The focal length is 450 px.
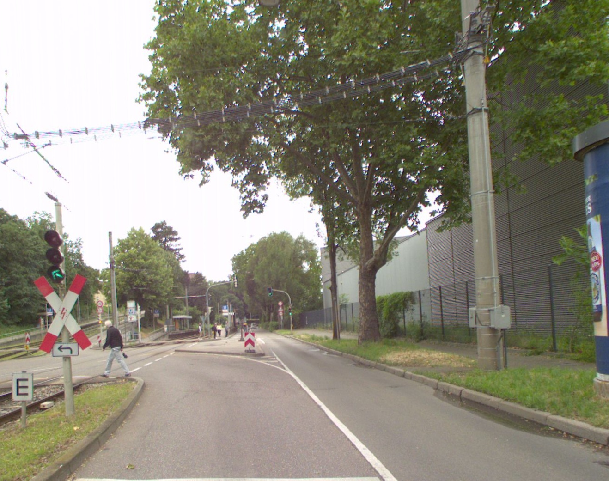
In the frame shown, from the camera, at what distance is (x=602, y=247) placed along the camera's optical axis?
7.78 meters

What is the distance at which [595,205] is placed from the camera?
7.96 meters

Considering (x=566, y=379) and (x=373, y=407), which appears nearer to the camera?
(x=373, y=407)

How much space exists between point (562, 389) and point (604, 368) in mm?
661

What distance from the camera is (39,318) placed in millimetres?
65648

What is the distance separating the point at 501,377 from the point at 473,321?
7.72 ft

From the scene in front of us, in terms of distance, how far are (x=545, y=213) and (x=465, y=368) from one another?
954cm

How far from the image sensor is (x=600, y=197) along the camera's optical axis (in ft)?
25.8

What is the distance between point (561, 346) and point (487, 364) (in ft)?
14.3

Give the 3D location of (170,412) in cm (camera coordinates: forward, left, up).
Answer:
(705, 230, -287)

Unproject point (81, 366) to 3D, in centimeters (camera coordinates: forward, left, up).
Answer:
(1733, 954, -518)

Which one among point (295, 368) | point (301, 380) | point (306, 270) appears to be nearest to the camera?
point (301, 380)

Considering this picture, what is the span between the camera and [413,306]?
2508 cm

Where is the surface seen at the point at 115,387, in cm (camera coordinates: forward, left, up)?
(930, 432, -325)

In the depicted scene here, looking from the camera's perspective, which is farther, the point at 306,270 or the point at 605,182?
the point at 306,270

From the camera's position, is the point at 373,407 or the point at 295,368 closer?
the point at 373,407

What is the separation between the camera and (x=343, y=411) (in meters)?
7.52

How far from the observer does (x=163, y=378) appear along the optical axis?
466 inches

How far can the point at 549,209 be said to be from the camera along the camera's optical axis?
63.4 feet

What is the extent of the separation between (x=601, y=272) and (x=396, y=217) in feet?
34.1

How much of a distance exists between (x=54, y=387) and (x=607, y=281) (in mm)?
12350

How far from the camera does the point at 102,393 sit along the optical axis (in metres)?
8.49

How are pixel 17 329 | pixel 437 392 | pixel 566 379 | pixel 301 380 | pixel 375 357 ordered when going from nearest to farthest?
pixel 566 379 < pixel 437 392 < pixel 301 380 < pixel 375 357 < pixel 17 329
